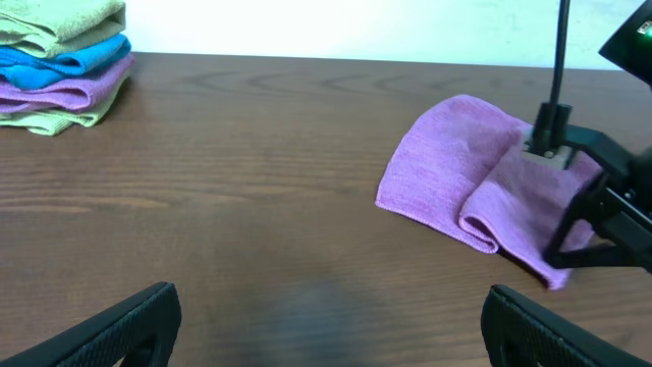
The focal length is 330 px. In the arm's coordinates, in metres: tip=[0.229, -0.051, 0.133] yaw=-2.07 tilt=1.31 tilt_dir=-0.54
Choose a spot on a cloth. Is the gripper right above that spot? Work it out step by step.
Cloth: pixel (460, 184)
Going straight down, the gripper lands: below the image
Gap right in the image ~ 0.165 m
Gap up in the image ~ 0.226 m
Image right, in the arm's axes = (cos(yaw), sin(yaw)) = (cos(-2.07), sin(-2.07)) = (-0.479, -0.878)
Image up, in the arm's axes = (-sin(yaw), cos(yaw)) = (0.878, -0.479)
Move = gap right * image right + gap up * image up = 0.165 * (-0.479, -0.878) + 0.226 * (0.878, -0.479) = (0.119, -0.253) m
Target = tip + move = (0.229, -0.051) + (0.119, -0.253) = (0.348, -0.304) m
Distance to move = sqrt(0.119**2 + (-0.253)**2) = 0.280 m
Lined up (within 0.02 m)? 0.280 >= 0.02, so no
